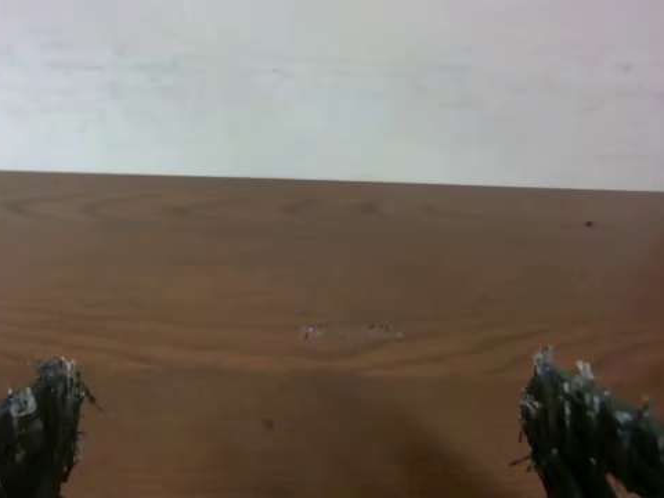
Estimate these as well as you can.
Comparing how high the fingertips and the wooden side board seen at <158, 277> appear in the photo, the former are lower.
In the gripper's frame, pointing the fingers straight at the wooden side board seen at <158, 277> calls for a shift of 0.124 m to the left and 0.126 m down.
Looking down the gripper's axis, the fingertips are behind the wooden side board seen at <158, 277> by 0.291 m.
